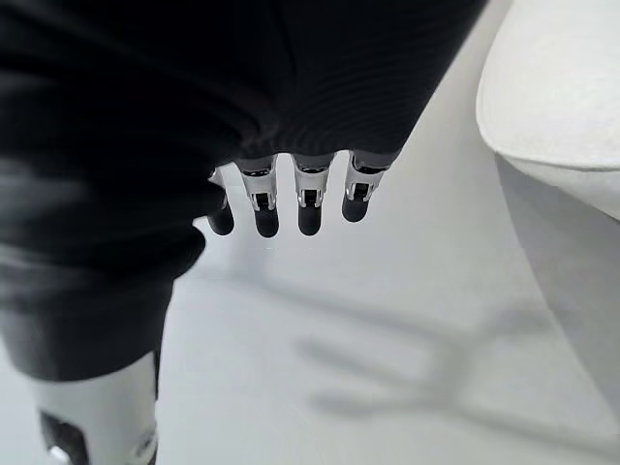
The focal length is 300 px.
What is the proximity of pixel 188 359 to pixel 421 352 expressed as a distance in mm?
345

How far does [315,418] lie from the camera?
432 millimetres

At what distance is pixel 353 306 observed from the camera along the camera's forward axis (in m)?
0.441

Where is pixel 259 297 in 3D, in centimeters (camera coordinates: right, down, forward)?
(-5.5, 7.7, 46.7)

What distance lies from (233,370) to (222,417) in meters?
0.069

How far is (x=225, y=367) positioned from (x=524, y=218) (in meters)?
0.470

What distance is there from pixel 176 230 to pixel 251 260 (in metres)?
0.416

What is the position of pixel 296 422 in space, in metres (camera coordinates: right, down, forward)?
(0.002, 0.249, 0.436)

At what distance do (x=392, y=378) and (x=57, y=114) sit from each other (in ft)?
1.505

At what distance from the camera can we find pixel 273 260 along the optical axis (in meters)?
0.470

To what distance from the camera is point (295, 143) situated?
103mm

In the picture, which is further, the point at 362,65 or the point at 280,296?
the point at 280,296

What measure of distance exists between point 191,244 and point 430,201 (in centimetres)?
42.9

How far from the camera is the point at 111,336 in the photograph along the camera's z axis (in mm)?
61

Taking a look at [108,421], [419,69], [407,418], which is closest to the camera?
[419,69]

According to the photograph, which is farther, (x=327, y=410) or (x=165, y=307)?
(x=327, y=410)

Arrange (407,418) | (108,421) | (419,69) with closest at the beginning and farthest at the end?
(419,69)
(108,421)
(407,418)

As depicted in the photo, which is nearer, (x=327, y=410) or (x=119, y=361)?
(x=119, y=361)

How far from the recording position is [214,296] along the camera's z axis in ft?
1.575

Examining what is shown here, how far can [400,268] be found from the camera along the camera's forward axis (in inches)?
17.17

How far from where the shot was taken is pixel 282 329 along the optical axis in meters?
0.455

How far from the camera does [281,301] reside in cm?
46.1

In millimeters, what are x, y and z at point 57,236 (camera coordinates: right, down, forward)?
(-35, -2, 45)
